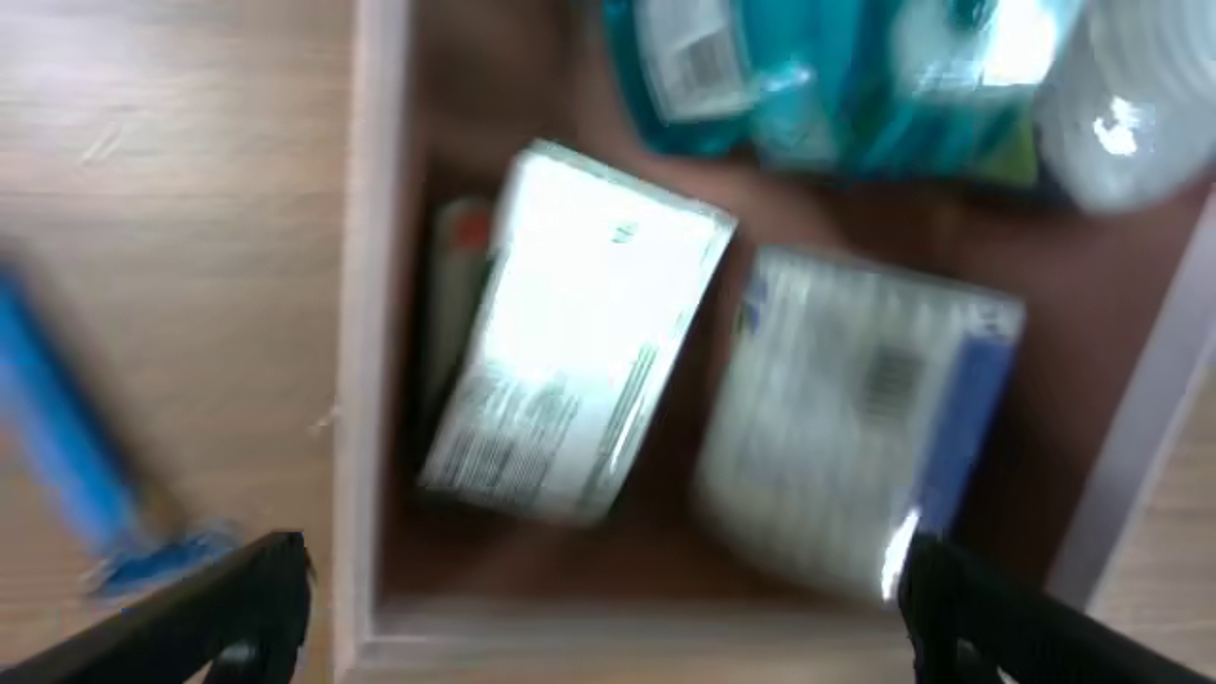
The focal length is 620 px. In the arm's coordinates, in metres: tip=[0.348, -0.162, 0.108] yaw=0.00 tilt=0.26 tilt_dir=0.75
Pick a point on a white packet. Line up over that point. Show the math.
White packet: at (572, 342)
Going straight down, the gripper lands at: (556, 406)
Gap right in the image: about 0.004 m
Gap up in the image: about 0.016 m
Image right, in the arm's axes = (cos(yaw), sin(yaw)) = (cos(0.00), sin(0.00)) = (1.000, 0.000)
Image up, in the arm's axes = (-sin(yaw), cos(yaw)) = (0.000, 1.000)
Move = gap right * image right + gap up * image up = 0.004 * (1.000, 0.000) + 0.016 * (0.000, 1.000) = (0.004, 0.016) m
New position = tip + move = (0.348, -0.162) + (0.004, 0.016) = (0.352, -0.146) m
Distance to move = sqrt(0.004^2 + 0.016^2) = 0.016 m
Lined up already (within 0.02 m)? 0.016 < 0.02, so yes
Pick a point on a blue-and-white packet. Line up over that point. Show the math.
Blue-and-white packet: at (855, 418)
Going straight down, the gripper lands at: (556, 406)
Gap right in the image: about 0.080 m
Gap up in the image: about -0.006 m
Image right, in the arm's axes = (cos(yaw), sin(yaw)) = (cos(0.00), sin(0.00)) = (1.000, 0.000)
Image up, in the arm's axes = (-sin(yaw), cos(yaw)) = (0.000, 1.000)
Move = gap right * image right + gap up * image up = 0.080 * (1.000, 0.000) + (-0.006) * (0.000, 1.000) = (0.080, -0.006) m
New position = tip + move = (0.348, -0.162) + (0.080, -0.006) = (0.428, -0.168) m
Distance to move = sqrt(0.080^2 + (-0.006)^2) = 0.080 m
Lined up already (within 0.02 m)? 0.080 >= 0.02, so no
